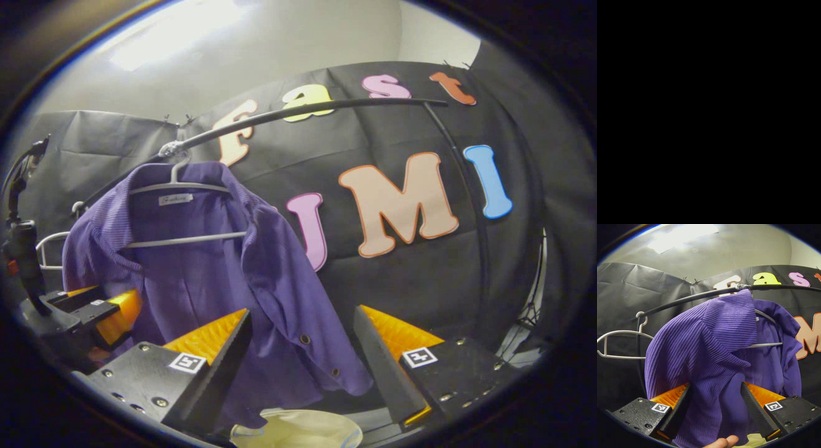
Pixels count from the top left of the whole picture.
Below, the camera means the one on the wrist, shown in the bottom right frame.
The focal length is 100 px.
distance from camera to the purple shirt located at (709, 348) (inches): 5
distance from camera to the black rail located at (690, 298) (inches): 10
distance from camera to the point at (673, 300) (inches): 29
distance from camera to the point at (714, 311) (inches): 5
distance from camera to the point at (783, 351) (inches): 8
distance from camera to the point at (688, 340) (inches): 5
